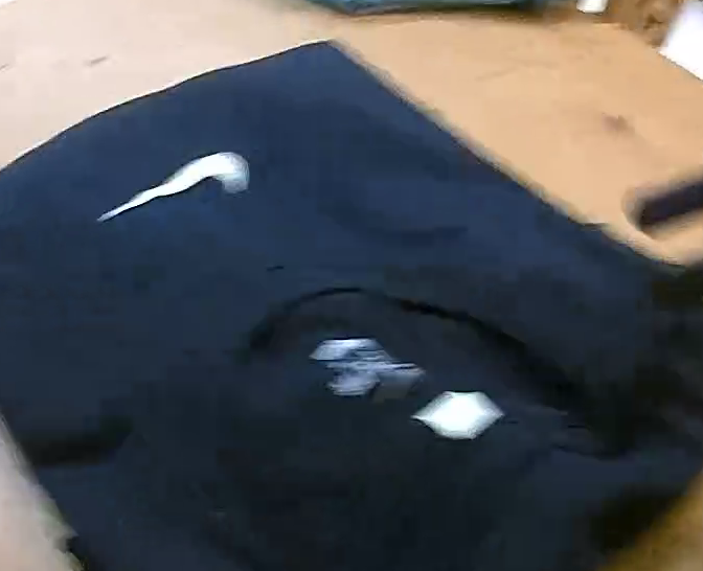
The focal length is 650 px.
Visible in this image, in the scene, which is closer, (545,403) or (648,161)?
(545,403)

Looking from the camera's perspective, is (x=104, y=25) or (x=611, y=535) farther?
(x=104, y=25)

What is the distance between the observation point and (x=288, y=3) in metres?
0.472

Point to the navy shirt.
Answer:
[310, 333]

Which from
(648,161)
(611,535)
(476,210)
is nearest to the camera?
(611,535)

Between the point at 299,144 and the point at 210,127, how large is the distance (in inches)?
1.78

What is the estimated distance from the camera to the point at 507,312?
9.29 inches

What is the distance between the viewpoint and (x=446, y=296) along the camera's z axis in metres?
0.238

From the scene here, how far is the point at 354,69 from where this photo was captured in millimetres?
364

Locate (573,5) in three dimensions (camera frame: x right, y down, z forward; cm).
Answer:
(22.5, -30.6, 60.5)

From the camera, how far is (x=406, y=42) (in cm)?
44.6

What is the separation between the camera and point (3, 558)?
16.0 cm

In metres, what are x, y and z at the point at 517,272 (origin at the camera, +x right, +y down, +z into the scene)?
(0.066, -0.007, 0.255)

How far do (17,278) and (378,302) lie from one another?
137mm

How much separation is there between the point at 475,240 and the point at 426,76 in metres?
0.185

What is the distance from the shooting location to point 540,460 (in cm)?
19.0

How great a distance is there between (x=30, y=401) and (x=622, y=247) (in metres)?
0.259

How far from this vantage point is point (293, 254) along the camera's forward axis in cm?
24.7
